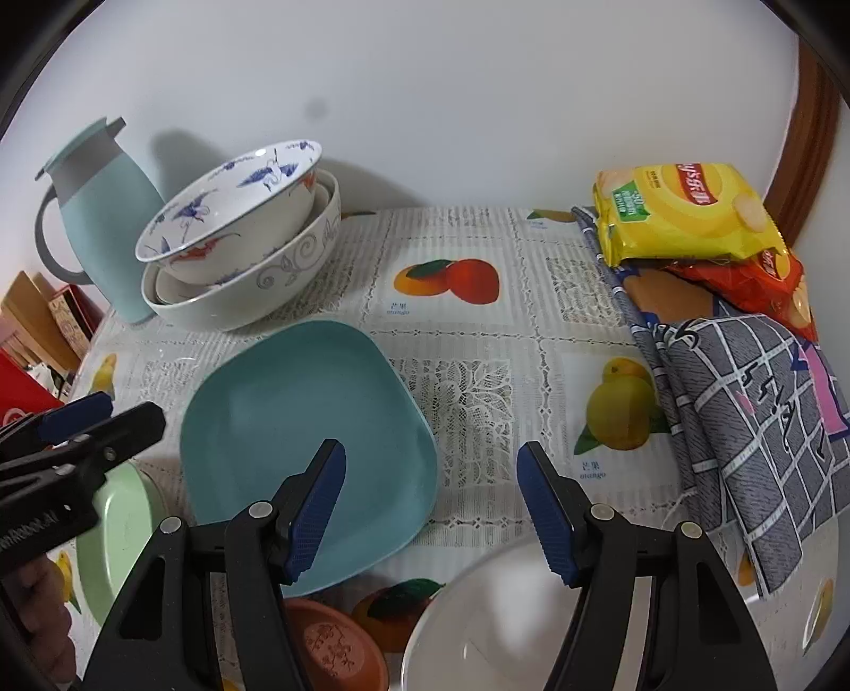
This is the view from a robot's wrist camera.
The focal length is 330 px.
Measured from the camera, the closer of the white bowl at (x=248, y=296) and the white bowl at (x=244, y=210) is the white bowl at (x=248, y=296).
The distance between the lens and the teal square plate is 18.4 cm.
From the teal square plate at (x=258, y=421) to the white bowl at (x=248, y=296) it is 8.1 cm.
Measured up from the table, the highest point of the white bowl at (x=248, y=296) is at 6.3 cm.
